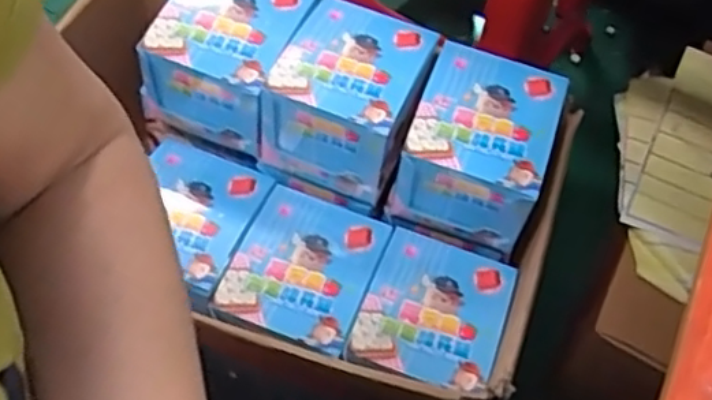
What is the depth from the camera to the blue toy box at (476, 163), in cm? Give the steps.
Edge pixels: (508, 58), (449, 236)
Actual size parallel to the image plane: about 20.8 cm
Size in pixels = sqrt((508 - 449)^2 + (236 - 58)^2) = 188 px
Focal length: about 800 px
Distance = focal length * actual size / size in pixels = 800 * 20.8 / 188 = 88.5 cm
